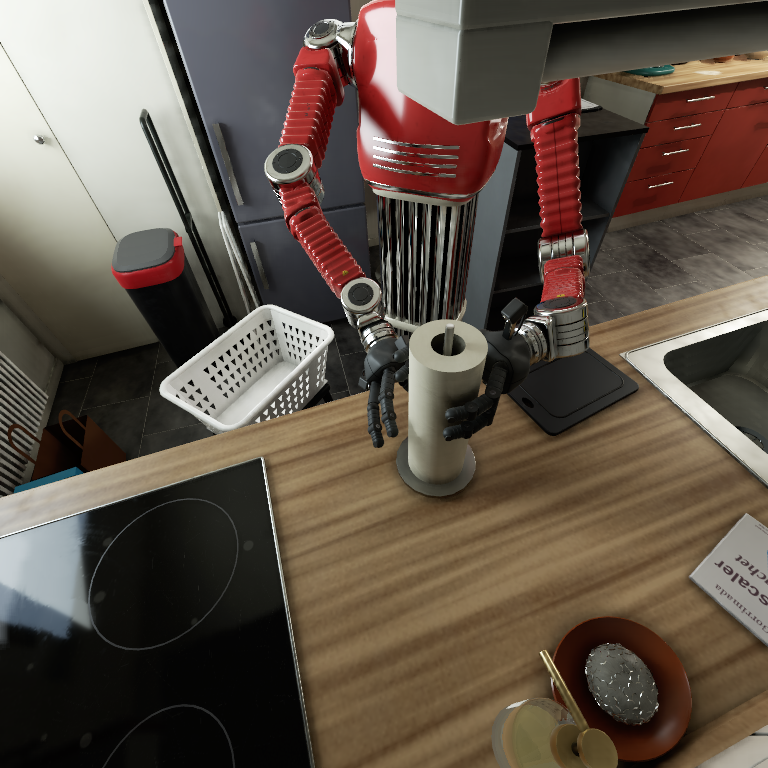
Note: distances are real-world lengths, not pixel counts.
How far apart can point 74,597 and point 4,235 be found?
1.919m

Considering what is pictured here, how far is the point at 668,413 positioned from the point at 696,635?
1.174ft

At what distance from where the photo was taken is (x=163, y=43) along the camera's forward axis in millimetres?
1470

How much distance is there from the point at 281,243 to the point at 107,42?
879 mm

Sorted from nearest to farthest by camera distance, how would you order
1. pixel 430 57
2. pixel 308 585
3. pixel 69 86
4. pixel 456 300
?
1. pixel 430 57
2. pixel 308 585
3. pixel 456 300
4. pixel 69 86

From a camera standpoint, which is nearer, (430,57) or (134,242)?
(430,57)

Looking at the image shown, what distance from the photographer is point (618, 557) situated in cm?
53.6

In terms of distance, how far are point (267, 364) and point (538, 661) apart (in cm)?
146.3

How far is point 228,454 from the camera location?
0.673 m

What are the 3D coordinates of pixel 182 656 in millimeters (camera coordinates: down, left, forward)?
(333, 246, 476)

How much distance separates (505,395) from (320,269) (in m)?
0.415

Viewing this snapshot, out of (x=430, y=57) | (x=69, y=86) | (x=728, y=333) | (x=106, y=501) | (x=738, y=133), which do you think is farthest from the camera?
(x=738, y=133)

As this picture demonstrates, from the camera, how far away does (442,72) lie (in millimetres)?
99

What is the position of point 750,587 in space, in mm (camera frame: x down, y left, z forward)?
(261, -469, 499)

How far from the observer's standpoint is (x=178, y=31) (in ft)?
4.176

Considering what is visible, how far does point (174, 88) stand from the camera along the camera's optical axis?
1526mm

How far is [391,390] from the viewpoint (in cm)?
57.2

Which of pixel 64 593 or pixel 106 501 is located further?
pixel 106 501

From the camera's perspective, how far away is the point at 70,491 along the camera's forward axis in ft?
2.093

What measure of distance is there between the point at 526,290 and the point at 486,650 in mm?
2069

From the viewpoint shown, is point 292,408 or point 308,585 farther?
point 292,408

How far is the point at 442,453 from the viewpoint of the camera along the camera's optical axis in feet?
1.781

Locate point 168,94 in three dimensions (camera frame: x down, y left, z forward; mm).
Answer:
(-1147, 854, 1544)
